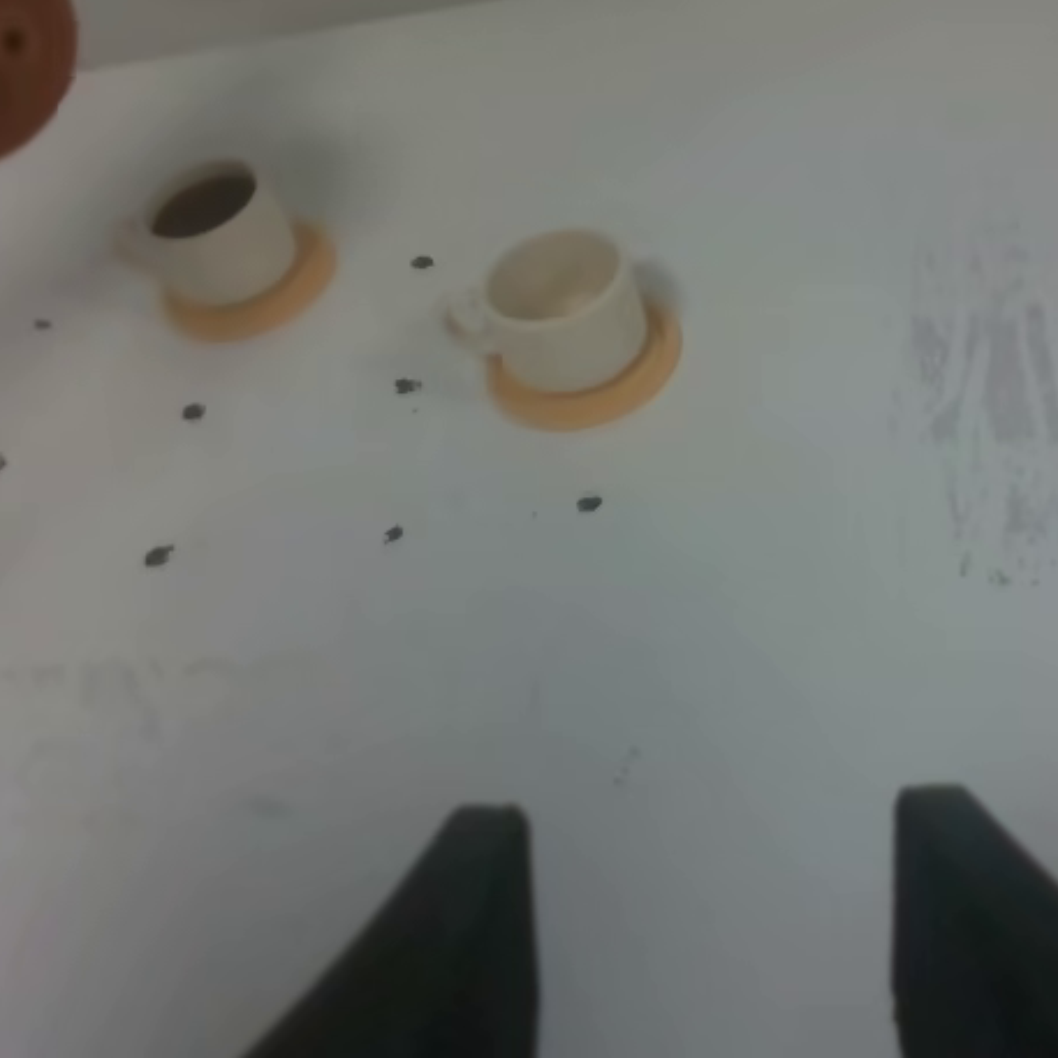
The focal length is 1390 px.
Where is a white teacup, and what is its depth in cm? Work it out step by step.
Pixel: (561, 311)
Opposite edges: (507, 251), (611, 378)
Size in the image = sqrt((611 - 507)^2 + (378 - 251)^2) = 164 px
Real size: about 6.1 cm
Depth = focal length * real size / size in the image = 1390 * 6.1 / 164 = 51.7 cm
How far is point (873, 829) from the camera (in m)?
0.378
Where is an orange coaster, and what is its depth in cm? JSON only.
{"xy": [283, 304], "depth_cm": 57.7}
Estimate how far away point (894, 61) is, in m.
0.606
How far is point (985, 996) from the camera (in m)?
0.091
